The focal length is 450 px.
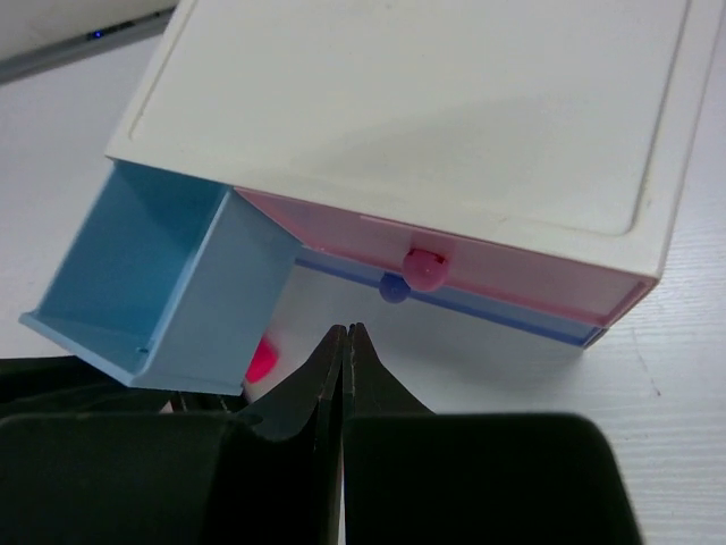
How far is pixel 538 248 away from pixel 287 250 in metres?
0.132

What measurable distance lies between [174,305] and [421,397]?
0.559 feet

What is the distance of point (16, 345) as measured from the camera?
1.366 feet

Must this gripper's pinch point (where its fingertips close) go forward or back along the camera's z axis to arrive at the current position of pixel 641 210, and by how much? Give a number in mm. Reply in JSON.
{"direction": "back", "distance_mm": 24}

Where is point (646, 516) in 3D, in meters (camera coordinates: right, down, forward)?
(0.146, 0.125, 0.231)

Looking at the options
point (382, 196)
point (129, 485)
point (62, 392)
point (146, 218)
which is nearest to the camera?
point (129, 485)

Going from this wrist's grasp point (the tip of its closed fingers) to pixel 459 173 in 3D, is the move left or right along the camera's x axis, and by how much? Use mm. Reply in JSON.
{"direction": "right", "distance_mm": 36}

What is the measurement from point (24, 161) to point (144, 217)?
39.6 centimetres

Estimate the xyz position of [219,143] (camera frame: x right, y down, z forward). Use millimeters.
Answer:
(-60, -55, 185)

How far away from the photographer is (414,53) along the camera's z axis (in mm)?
168

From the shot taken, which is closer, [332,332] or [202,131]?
[332,332]

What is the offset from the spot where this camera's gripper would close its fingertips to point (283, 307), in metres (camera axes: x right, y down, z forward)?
(-0.056, 0.004, 0.187)

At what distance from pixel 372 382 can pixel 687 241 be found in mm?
258

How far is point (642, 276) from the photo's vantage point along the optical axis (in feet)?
0.398

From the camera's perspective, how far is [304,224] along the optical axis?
7.67 inches

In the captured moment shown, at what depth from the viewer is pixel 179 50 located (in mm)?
212

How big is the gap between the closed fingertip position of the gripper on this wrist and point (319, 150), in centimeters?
7.0

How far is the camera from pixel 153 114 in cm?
20.4

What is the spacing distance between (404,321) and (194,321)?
0.508 ft

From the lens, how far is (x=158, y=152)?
0.642ft

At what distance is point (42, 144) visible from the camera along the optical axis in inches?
19.62

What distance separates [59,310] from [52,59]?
1.662 feet

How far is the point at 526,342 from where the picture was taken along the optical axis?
274 mm

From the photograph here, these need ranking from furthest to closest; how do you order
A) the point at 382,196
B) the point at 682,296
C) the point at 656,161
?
the point at 682,296, the point at 382,196, the point at 656,161

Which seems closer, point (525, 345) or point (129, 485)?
point (129, 485)

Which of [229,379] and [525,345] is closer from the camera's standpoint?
[229,379]

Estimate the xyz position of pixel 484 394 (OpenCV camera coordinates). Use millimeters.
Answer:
(73, 72, 273)
